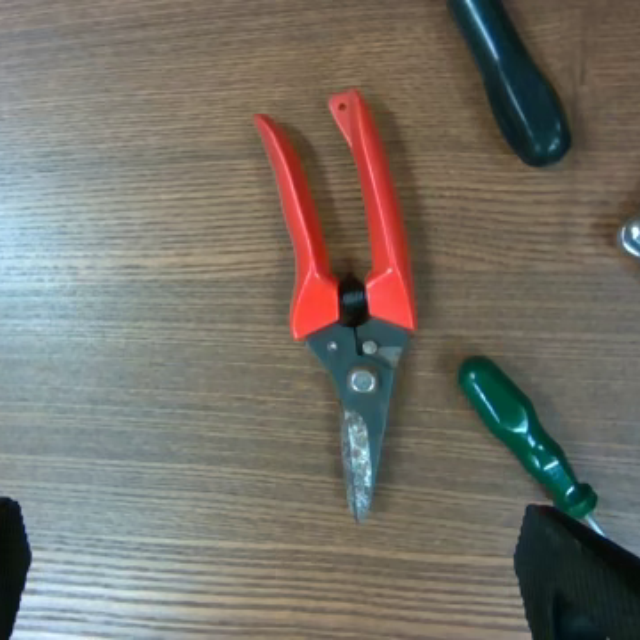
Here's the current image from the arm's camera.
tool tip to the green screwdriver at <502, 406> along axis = 11.5 centimeters.
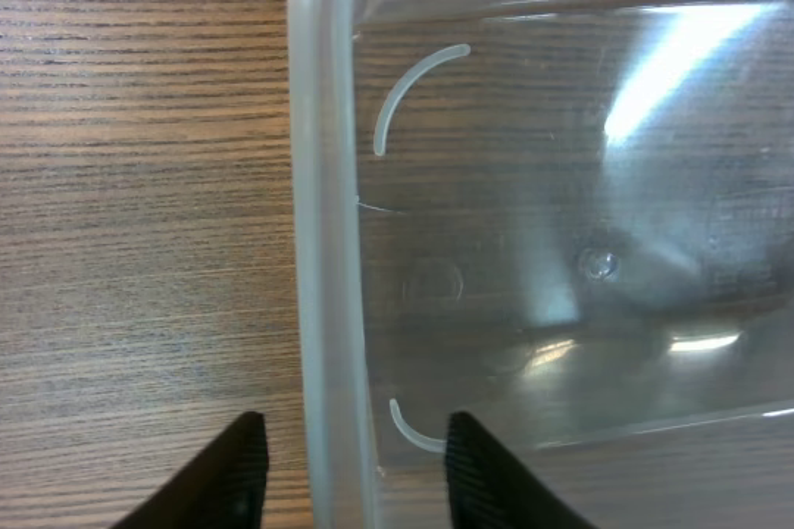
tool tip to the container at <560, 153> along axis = 7.9 centimeters.
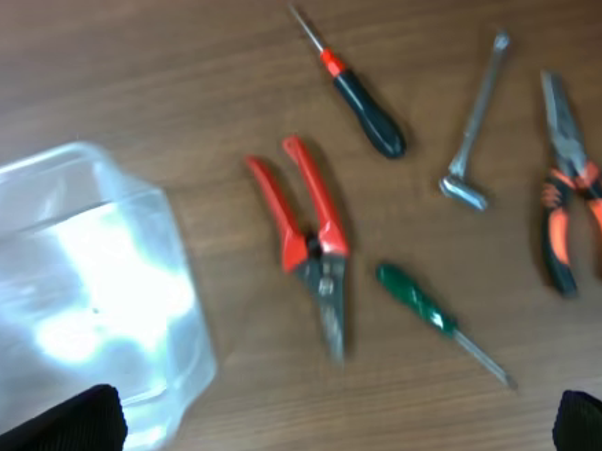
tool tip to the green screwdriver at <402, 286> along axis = 21.1 centimeters.
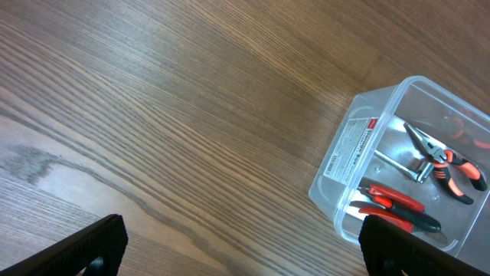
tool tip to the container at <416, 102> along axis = 21.0 centimeters.
